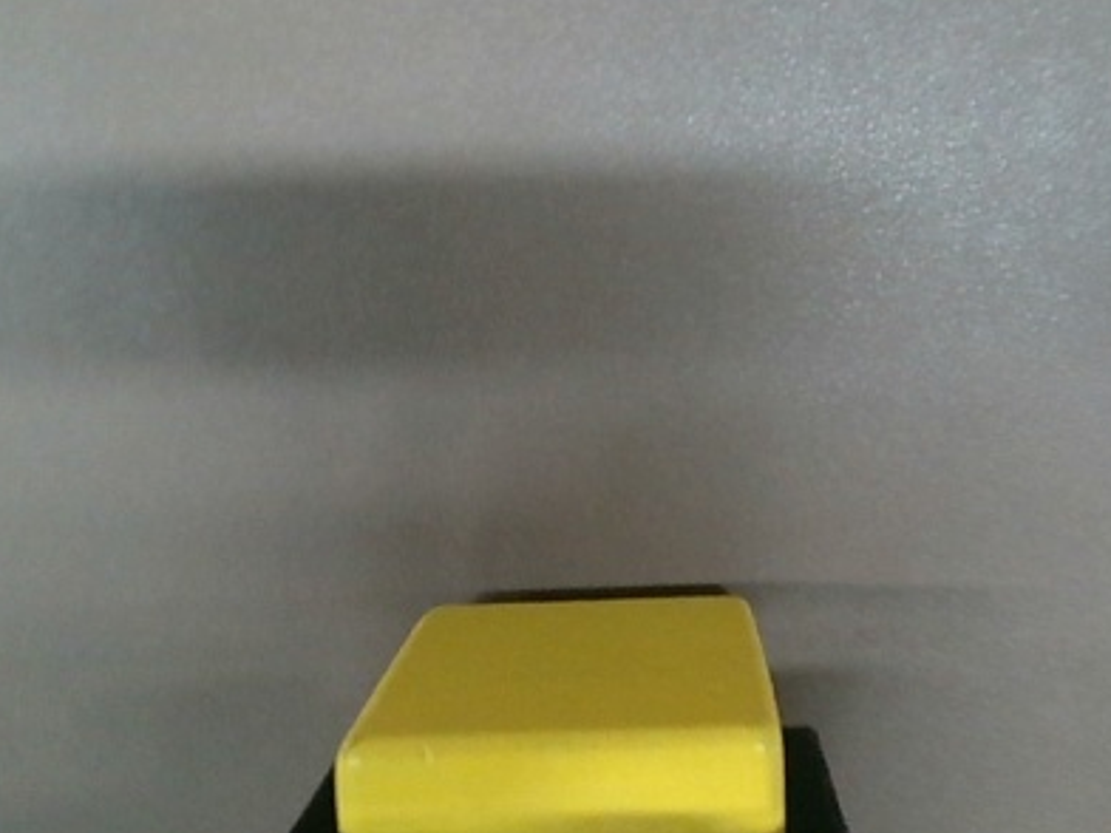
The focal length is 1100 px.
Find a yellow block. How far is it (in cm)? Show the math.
Position in the image: (556, 774)
Edge pixels: (341, 827), (780, 827)
Apparent size = 780 − 341 = 439 px
Real size ≈ 4.9 cm
Distance = focal length × real size ÷ apparent size = 1100 × 4.9 ÷ 439 = 12.3 cm
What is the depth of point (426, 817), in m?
0.121
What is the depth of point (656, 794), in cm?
12.2
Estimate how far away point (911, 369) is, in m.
0.166
